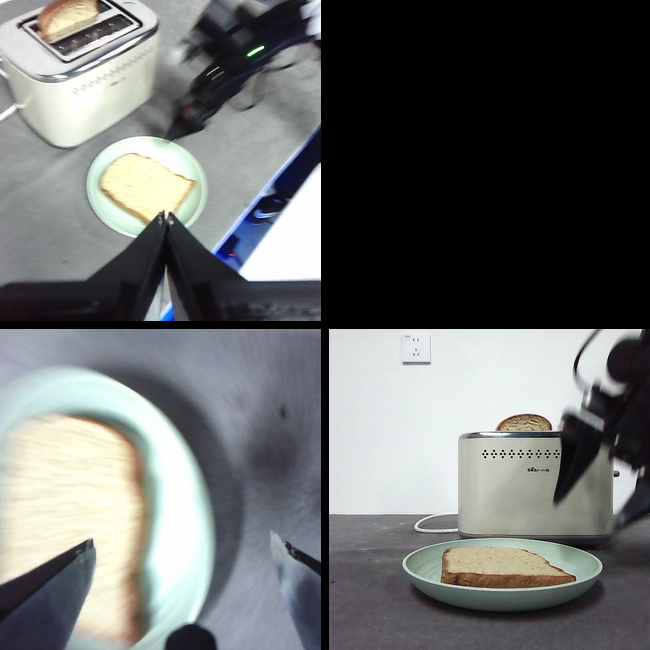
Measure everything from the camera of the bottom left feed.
[INFO] gripper advance to level with the bread at (68, 503): 8 cm
[INFO] TCP lateral offset to the bread at (68, 503): left: 8 cm
